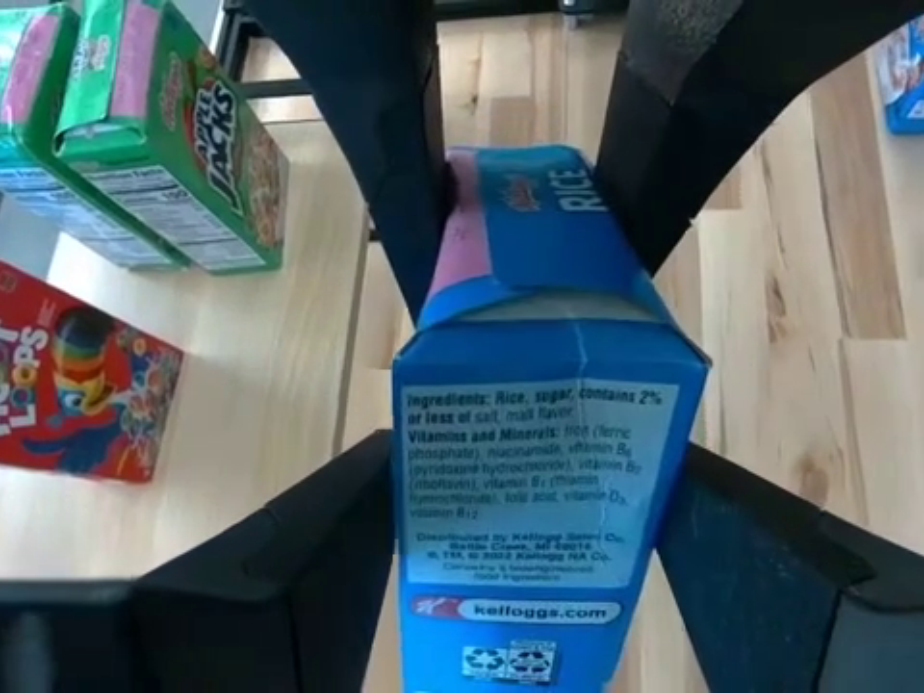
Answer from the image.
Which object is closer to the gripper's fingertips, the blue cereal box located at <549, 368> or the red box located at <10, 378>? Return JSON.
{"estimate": "blue cereal box"}
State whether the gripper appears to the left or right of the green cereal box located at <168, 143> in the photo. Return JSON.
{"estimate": "right"}
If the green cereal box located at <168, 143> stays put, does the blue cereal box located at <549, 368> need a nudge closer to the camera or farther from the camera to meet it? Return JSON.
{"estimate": "farther"}
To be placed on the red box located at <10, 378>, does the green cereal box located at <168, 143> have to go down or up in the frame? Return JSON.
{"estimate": "down"}
